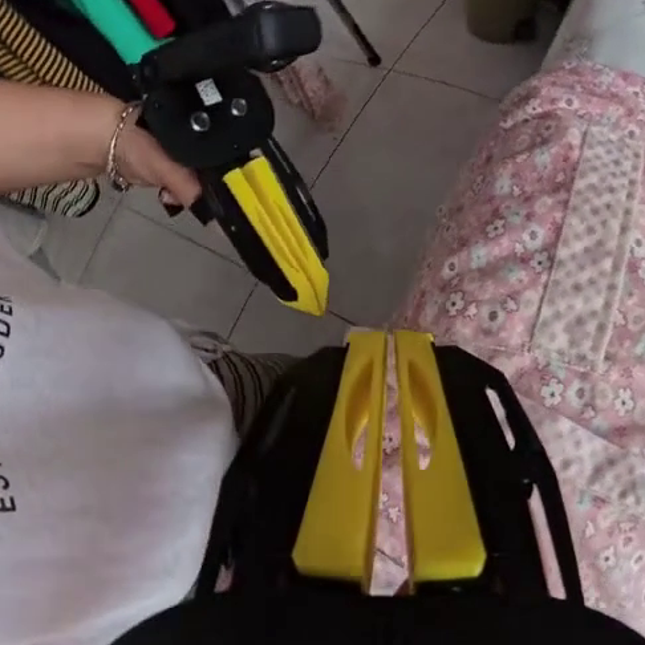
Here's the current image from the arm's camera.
Query: Is the point at [593, 284] in front of the point at [462, 25], as seen from the camera?
Result: yes
Query: distance camera the point at [206, 102]
(in cm)
Result: 17.7
Query: how far away is the point at [289, 504] from the camera in this shot
(in cm)
Result: 6.8
Query: Is the point at [222, 620] more distant from the camera than 3 cm?
Result: yes
Query: Find the depth of the point at [457, 528]. (in cm)
Result: 5.9
Query: How far is the point at [462, 556] from me, looking through this camera, in cm?
Result: 5.4
